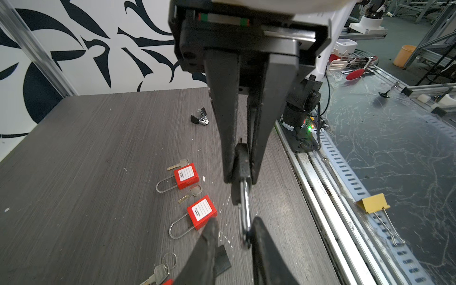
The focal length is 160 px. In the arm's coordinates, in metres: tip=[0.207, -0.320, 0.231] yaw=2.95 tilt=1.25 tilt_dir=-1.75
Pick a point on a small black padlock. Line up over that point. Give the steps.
Small black padlock: at (243, 160)
Spot straight below the gripper: (238, 277)
Gap right in the picture ≈ 0.007 m
Gap up in the picture ≈ 0.031 m
Picture right, in the arm's axes = (cos(yaw), sin(yaw)) = (cos(2.95), sin(2.95)) = (-0.982, 0.190)
Picture up, in the arm's axes = (-sin(yaw), cos(yaw)) = (-0.190, -0.982)
Move = gap right × picture right + gap up × picture up = 0.007 × (-0.982, 0.190) + 0.031 × (-0.190, -0.982) = (-0.013, -0.029) m
Goal = tip + move = (0.207, -0.320) + (-0.013, -0.029) = (0.194, -0.349) m
Length of the move = √((-0.013)² + (-0.029)²) = 0.032 m
Lined up already (within 0.02 m)? 0.032 ≥ 0.02, so no
